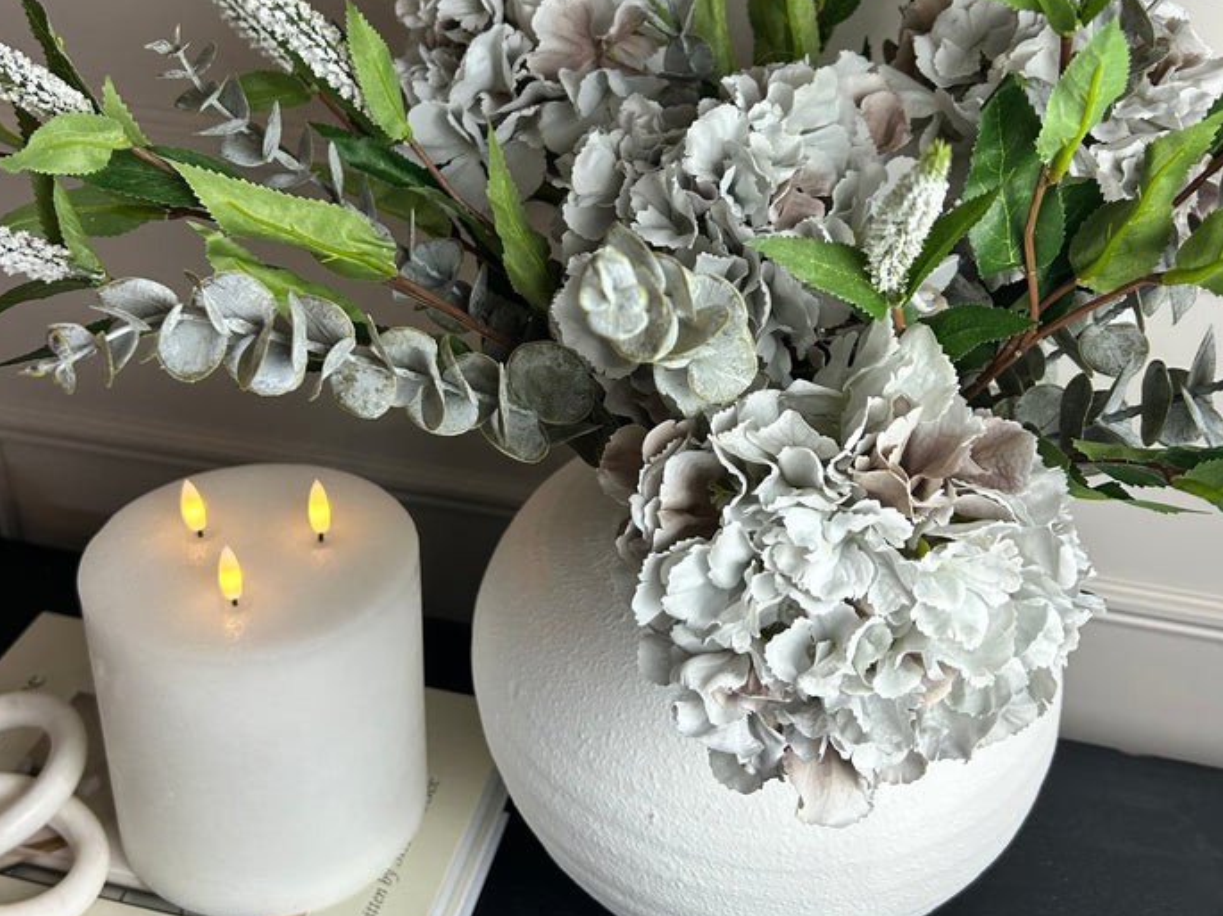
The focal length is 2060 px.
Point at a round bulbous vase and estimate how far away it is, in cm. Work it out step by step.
Pixel: (668, 784)
Edges: (474, 629), (931, 909)
Span in the image = sqrt((931 - 474)**2 + (909 - 629)**2) = 536 px
Real span ~ 22.4 cm
Depth = focal length * real span / span in the image = 2060 * 22.4 / 536 = 86.1 cm
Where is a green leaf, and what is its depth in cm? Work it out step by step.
Pixel: (293, 224)
Edges: (175, 165), (395, 265)
Span in the image = sqrt((395 - 175)**2 + (265 - 165)**2) = 242 px
Real span ~ 8.4 cm
Depth = focal length * real span / span in the image = 2060 * 8.4 / 242 = 71.5 cm
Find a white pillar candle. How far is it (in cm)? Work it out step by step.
Pixel: (257, 686)
Edges: (250, 466), (270, 915)
Span in the image = sqrt((270 - 250)**2 + (915 - 466)**2) = 449 px
Real span ~ 20.2 cm
Depth = focal length * real span / span in the image = 2060 * 20.2 / 449 = 92.7 cm
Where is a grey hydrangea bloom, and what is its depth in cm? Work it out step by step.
Pixel: (852, 577)
Edges: (650, 675), (1061, 477)
Span in the image = sqrt((1061 - 650)**2 + (675 - 477)**2) = 456 px
Real span ~ 15.8 cm
Depth = focal length * real span / span in the image = 2060 * 15.8 / 456 = 71.4 cm
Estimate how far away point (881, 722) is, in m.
0.716
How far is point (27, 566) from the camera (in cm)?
125.9
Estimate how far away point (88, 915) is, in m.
0.951
